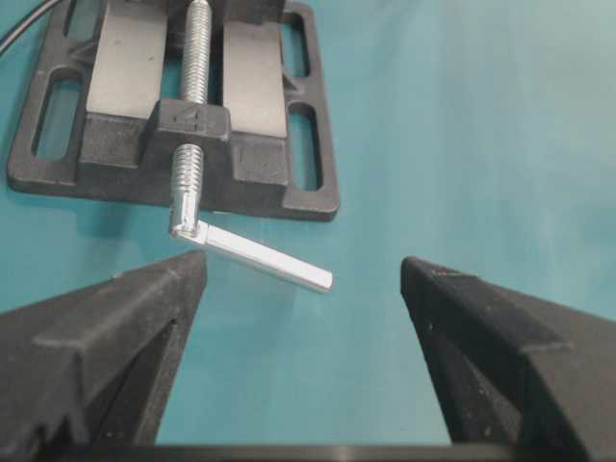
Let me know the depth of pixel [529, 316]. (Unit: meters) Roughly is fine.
around 0.11 meters

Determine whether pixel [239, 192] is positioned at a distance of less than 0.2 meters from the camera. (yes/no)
no

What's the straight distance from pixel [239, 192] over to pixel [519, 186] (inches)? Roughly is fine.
around 7 inches

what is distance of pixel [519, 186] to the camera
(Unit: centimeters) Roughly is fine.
around 38 centimeters

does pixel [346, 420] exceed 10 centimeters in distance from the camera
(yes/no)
yes

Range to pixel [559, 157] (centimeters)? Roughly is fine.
around 40 centimeters

